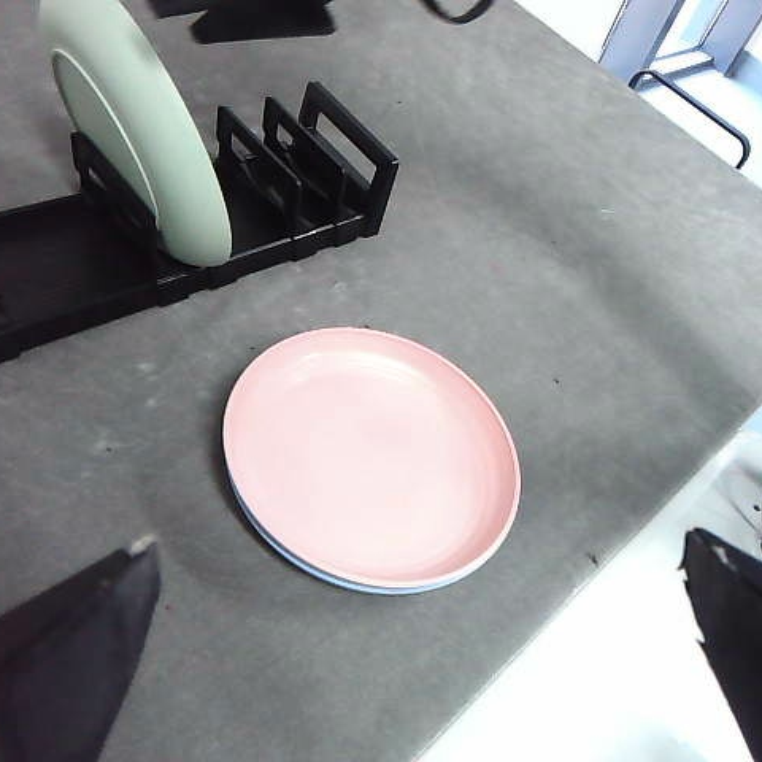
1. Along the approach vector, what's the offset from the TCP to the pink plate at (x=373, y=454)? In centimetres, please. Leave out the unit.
34.2
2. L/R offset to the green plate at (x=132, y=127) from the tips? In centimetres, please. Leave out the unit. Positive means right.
-16.6
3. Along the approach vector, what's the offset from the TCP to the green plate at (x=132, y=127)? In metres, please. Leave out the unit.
0.331
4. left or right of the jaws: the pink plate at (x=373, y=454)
left
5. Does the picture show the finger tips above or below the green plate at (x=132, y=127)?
below
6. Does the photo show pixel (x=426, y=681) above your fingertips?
no
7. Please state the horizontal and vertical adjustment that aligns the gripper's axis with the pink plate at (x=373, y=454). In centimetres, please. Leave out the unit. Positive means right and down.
[-3.5, 15.1]
